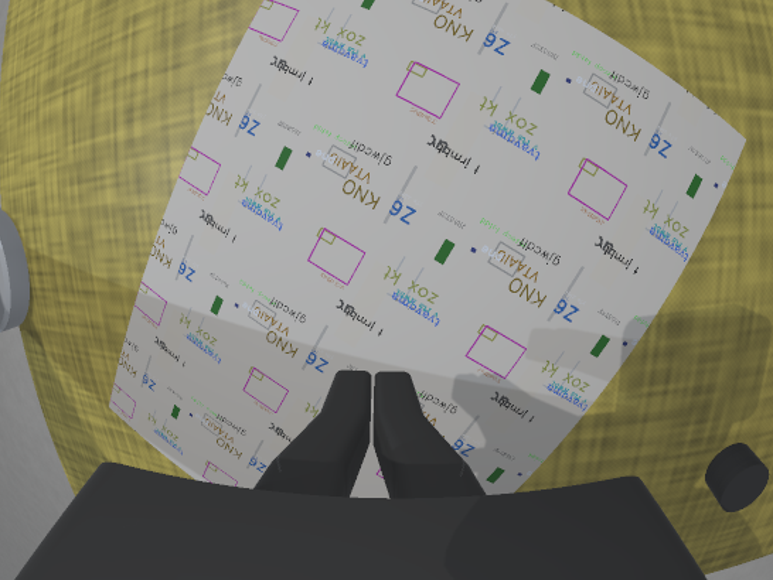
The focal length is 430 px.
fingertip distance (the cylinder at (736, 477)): 17.9 centimetres
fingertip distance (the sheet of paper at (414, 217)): 7.4 centimetres
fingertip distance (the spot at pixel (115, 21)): 22.6 centimetres
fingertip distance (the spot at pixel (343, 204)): 8.1 centimetres
